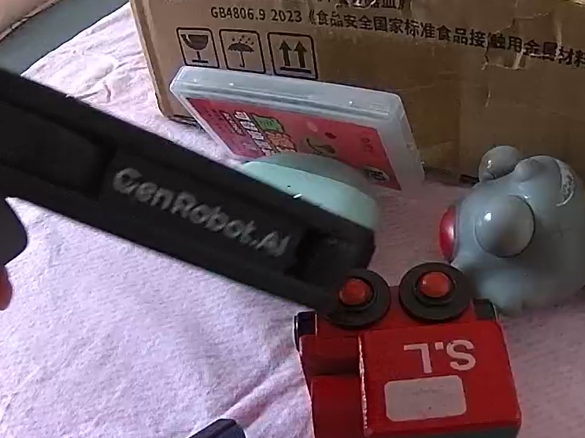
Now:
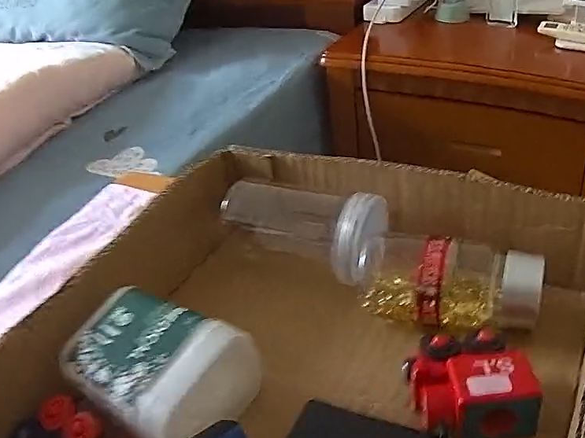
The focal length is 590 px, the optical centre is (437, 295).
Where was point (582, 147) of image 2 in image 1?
out of view
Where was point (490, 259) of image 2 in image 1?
out of view
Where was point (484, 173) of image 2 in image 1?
hidden
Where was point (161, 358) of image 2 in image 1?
out of view
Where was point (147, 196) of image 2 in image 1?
out of view
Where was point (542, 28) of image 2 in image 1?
out of view
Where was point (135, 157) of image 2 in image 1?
out of view
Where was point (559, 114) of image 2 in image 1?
out of view
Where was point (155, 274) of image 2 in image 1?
out of view
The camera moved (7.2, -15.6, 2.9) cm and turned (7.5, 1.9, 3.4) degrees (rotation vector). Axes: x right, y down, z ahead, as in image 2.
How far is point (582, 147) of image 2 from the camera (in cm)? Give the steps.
In image 1: out of view, so can't triangulate
Estimated depth ≈ 84.4 cm
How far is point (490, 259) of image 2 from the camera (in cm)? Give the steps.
In image 1: out of view, so can't triangulate
Estimated depth ≈ 29.5 cm
